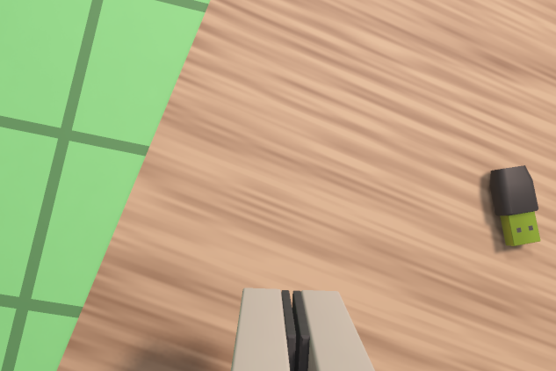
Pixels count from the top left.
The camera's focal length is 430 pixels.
Q1. Could you work out the full three-part move from my fingertips to the USB stick @ column 514, row 204?
A: right by 9.0 centimeters, then up by 1.5 centimeters, then forward by 6.2 centimeters
B: left by 9.0 centimeters, then up by 1.5 centimeters, then forward by 6.2 centimeters
A1. A

